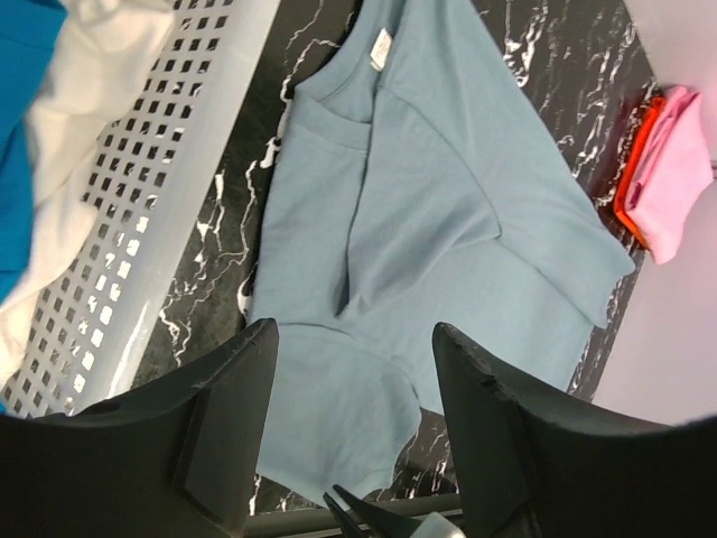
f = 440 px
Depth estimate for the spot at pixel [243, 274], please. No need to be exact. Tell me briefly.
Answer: Close to 0.32 m.
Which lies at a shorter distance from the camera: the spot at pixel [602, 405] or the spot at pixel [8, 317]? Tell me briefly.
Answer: Closer: the spot at pixel [8, 317]
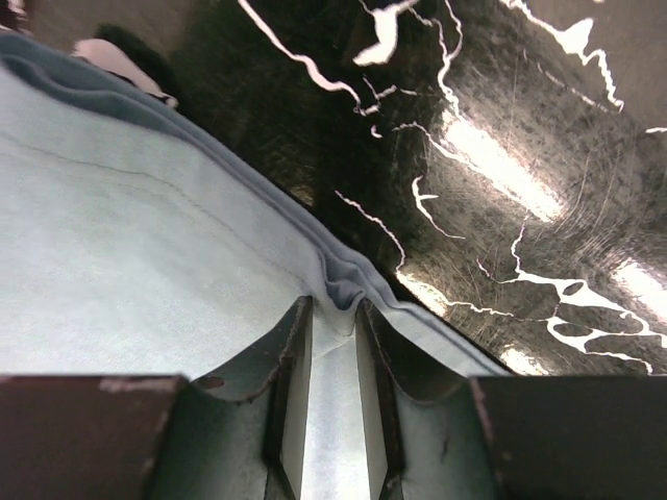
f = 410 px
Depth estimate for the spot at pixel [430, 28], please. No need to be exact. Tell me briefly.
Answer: Close to 0.11 m.
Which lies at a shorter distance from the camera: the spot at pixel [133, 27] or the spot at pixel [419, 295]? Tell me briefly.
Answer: Closer: the spot at pixel [133, 27]
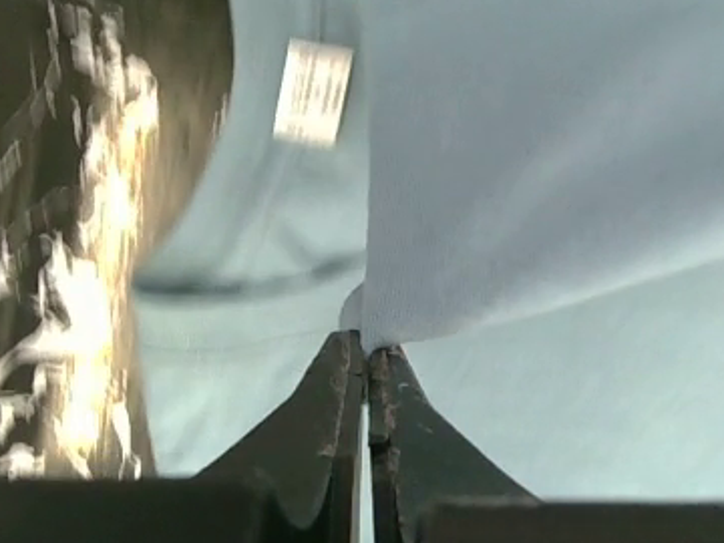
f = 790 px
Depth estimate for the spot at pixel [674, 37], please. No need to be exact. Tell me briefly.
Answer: Close to 0.24 m.
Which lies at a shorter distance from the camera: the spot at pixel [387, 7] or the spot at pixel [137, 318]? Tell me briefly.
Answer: Closer: the spot at pixel [387, 7]
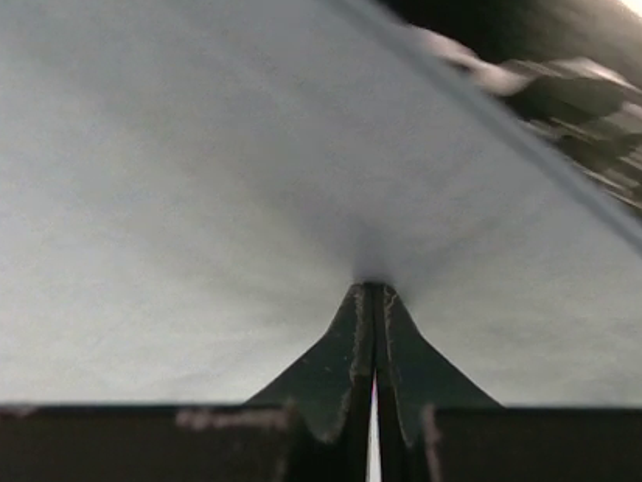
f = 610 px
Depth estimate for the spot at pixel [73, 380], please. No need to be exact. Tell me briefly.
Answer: Close to 0.20 m.
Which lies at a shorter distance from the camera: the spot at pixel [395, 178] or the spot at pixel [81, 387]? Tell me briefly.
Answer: Closer: the spot at pixel [395, 178]
